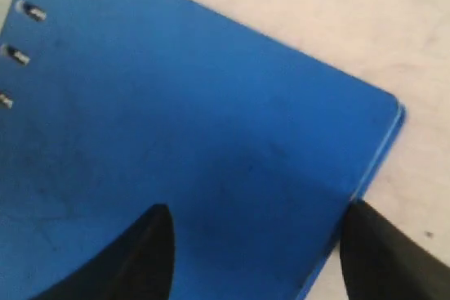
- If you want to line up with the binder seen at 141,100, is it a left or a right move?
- Left for the binder seen at 141,100.
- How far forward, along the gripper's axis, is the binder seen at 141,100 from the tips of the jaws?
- 3.6 centimetres from the fingertips.
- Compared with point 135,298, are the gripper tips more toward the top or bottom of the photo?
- The gripper tips are nearer the top of the photo than point 135,298.
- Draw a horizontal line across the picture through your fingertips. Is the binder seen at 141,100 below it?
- No.
